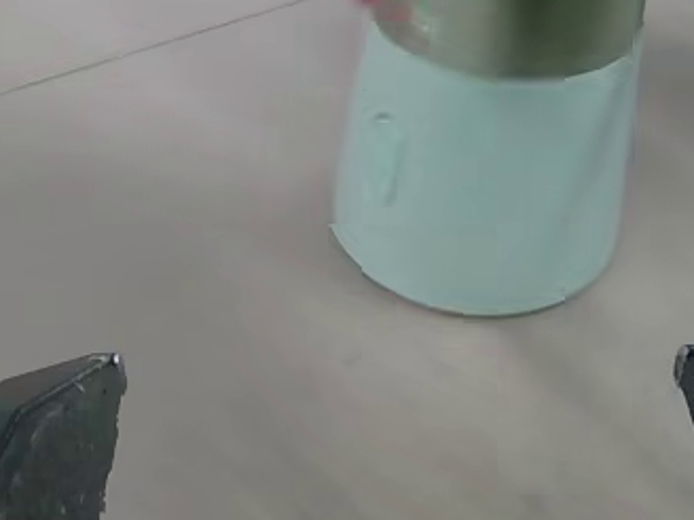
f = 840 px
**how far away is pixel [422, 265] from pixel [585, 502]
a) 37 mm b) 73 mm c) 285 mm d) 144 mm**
b

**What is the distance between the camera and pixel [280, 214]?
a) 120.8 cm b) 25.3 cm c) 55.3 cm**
b

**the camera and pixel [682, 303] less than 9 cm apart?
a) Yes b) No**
b

